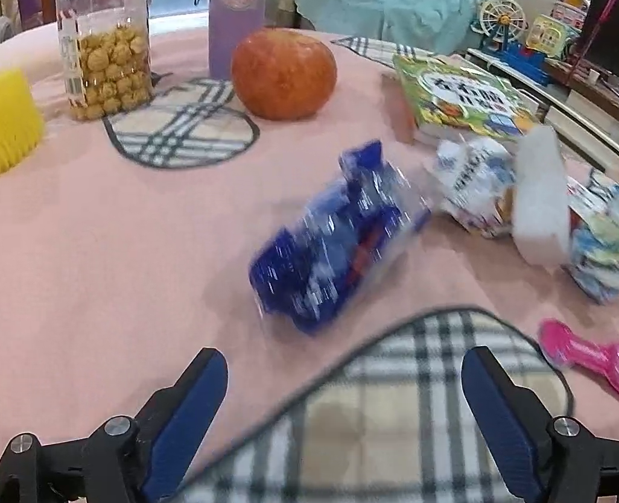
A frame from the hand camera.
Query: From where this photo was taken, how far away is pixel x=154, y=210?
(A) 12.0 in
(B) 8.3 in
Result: (B)
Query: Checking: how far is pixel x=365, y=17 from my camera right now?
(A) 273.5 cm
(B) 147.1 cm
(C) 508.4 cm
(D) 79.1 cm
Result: (B)
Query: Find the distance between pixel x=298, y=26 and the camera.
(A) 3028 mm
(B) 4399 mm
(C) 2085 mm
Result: (C)
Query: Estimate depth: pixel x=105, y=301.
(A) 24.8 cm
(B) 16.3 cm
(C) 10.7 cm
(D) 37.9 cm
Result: (B)
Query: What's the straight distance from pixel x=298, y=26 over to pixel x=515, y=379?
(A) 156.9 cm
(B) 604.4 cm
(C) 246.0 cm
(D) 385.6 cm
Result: (C)
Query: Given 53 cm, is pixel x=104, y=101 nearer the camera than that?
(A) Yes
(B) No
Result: (A)
